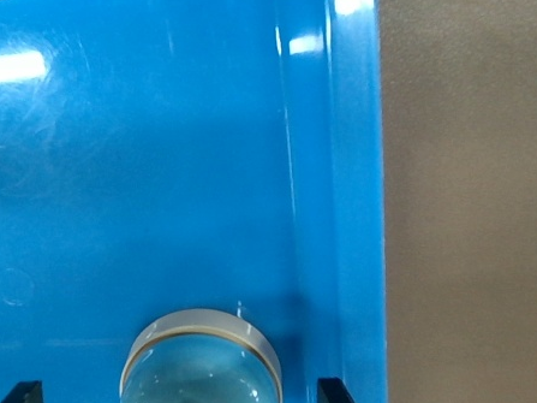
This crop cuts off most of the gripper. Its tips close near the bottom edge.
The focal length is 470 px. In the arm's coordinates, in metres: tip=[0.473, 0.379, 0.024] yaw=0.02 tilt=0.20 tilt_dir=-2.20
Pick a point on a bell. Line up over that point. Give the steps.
Bell: at (202, 391)
Where the gripper would land: (180, 387)
Gap right in the picture ≈ 0.008 m
Gap up in the picture ≈ 0.005 m
Picture right, in the arm's axes = (cos(yaw), sin(yaw)) = (cos(0.02), sin(0.02)) = (1.000, 0.020)
Picture up, in the arm's axes = (-sin(yaw), cos(yaw)) = (-0.020, 1.000)
Move = gap right · picture right + gap up · picture up = 0.008 · (1.000, 0.020) + 0.005 · (-0.020, 1.000) = (0.008, 0.005) m
New position = tip + move = (0.473, 0.379) + (0.008, 0.005) = (0.481, 0.384) m
Distance to move = √(0.008² + 0.005²) = 0.009 m
Lined up already (within 0.02 m)? 0.009 < 0.02, so yes
